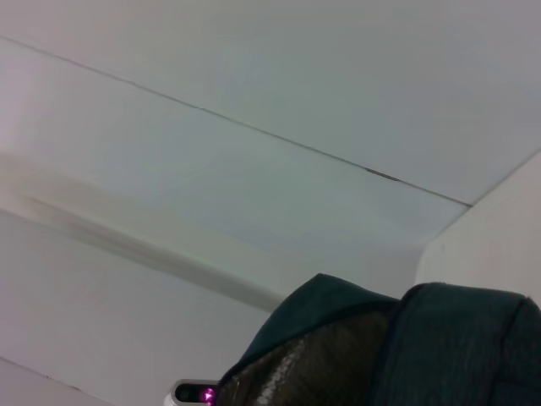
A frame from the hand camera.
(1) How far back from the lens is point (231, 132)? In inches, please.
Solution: 26.7
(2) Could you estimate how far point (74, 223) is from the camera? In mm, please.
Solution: 1271
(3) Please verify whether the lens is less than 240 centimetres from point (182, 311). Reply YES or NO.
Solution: YES.
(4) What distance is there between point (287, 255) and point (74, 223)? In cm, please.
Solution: 59.3
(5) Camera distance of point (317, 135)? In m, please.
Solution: 0.628
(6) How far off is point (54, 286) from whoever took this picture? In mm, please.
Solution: 1264
